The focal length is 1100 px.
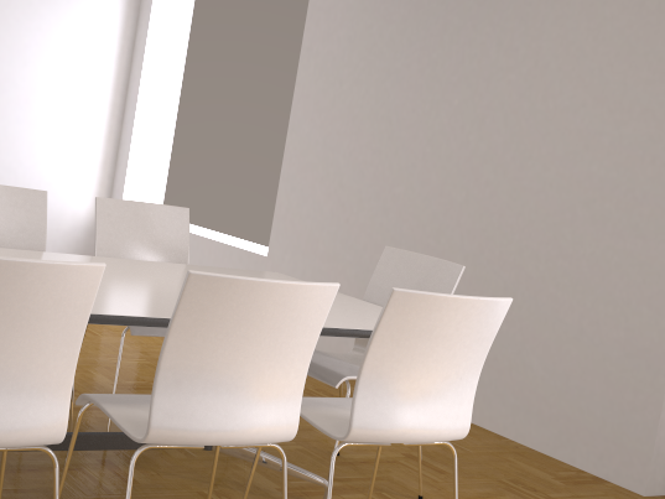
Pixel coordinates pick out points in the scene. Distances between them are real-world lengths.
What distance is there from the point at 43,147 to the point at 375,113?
3576 mm

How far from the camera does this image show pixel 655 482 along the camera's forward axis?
5.07m

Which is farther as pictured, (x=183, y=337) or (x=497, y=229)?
(x=497, y=229)

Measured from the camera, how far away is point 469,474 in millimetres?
4852

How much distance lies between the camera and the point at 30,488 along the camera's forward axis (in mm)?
3625

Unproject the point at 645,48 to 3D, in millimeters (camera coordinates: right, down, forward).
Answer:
(1434, -926, 5228)

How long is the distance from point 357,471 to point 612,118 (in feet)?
6.90

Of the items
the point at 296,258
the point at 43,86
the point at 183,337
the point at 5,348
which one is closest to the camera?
the point at 5,348

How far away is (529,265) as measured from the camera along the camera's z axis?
5673mm

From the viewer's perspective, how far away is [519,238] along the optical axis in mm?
5742

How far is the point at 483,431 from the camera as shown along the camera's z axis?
5746 mm

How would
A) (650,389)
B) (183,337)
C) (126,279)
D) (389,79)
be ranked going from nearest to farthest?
(183,337) < (126,279) < (650,389) < (389,79)

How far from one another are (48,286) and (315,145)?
483 centimetres

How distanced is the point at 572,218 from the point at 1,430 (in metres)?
3.59

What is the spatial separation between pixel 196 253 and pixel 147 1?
243 cm

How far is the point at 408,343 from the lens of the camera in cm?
320

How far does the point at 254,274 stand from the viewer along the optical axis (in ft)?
15.2

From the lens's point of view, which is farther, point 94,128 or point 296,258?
point 94,128

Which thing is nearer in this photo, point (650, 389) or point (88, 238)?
point (650, 389)

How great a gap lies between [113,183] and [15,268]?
23.9ft

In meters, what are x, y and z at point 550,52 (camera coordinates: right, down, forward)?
(1.09, -1.00, 5.68)

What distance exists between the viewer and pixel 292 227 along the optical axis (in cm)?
732

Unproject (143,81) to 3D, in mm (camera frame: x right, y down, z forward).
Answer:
(-1622, -1445, 9288)
